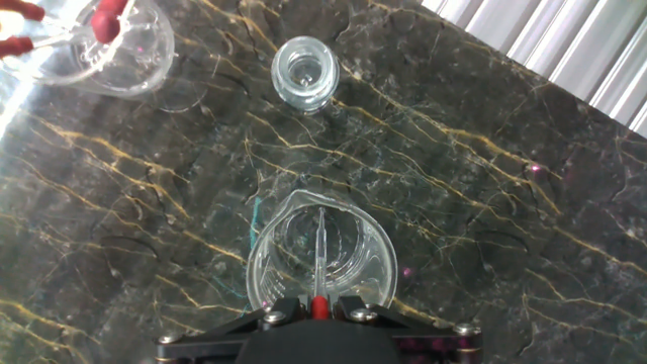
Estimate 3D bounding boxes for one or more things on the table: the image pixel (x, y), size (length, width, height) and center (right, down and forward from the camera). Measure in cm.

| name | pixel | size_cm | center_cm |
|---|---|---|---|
| small clear glass bottle | [304, 73] | [4.3, 4.3, 7.2] | [-1.2, -7.2, 32.0] |

